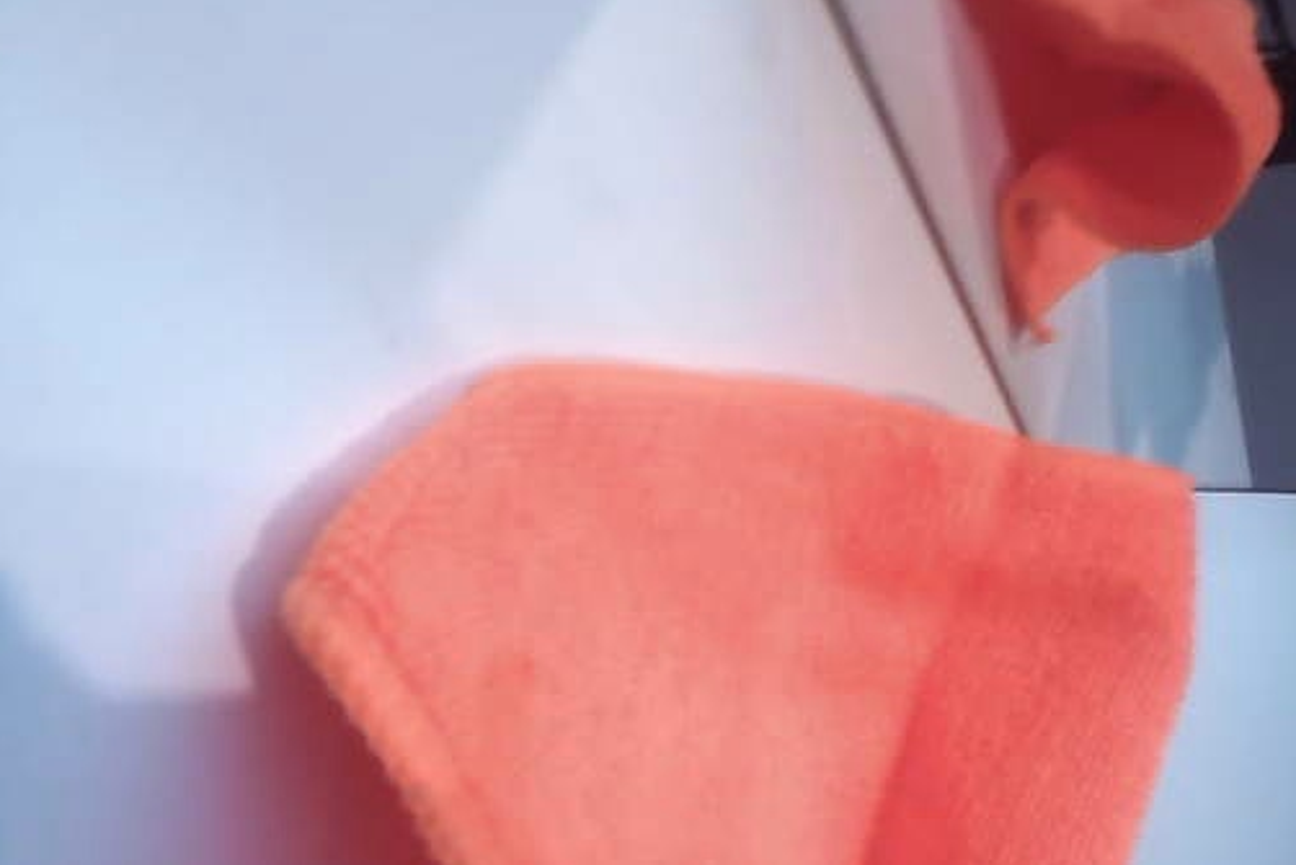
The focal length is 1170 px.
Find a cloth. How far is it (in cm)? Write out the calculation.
Pixel: (1139, 112)
Edges: (1010, 142), (1277, 96)
Size in pixels = √((1277 − 1010)² + (142 − 96)²) = 271 px
Actual size ≈ 6.1 cm
Depth = focal length × actual size ÷ size in pixels = 1170 × 6.1 ÷ 271 = 26.3 cm
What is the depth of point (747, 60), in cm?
18.5
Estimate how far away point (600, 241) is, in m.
0.163
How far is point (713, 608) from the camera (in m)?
0.191
